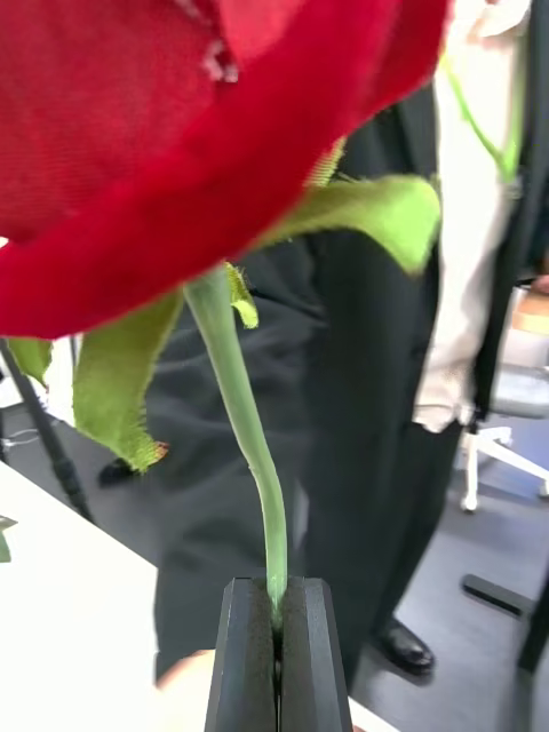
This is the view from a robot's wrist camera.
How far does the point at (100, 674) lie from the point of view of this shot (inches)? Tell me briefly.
It's about 16.6 in away.

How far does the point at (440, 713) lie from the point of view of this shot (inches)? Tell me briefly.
It's about 42.0 in away.

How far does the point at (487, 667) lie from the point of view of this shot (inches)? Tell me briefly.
It's about 46.5 in away.

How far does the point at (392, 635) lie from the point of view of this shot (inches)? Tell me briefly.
It's about 47.3 in away.

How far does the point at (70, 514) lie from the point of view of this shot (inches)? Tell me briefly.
It's about 24.5 in away.

